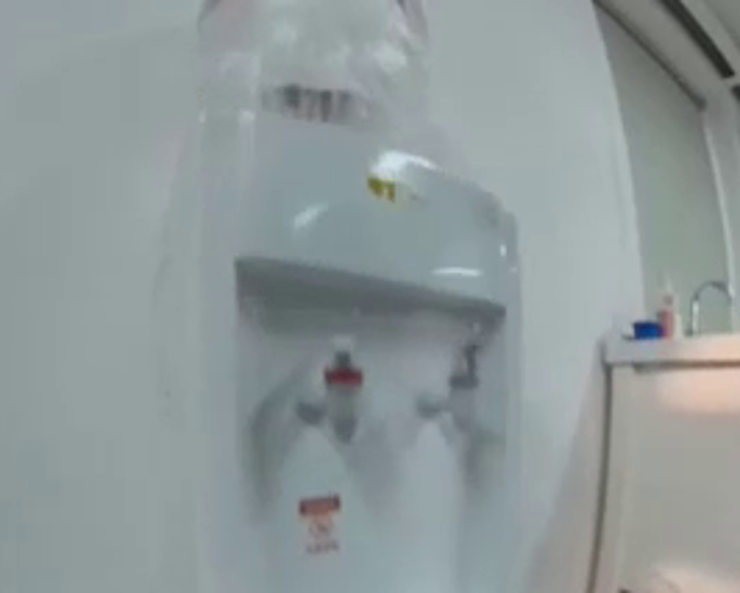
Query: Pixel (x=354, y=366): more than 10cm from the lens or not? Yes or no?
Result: yes
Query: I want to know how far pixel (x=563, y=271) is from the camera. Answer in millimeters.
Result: 918mm
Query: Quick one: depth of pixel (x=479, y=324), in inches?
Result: 14.2in
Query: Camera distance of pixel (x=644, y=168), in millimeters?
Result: 1239mm
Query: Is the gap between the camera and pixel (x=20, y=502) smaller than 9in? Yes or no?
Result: no
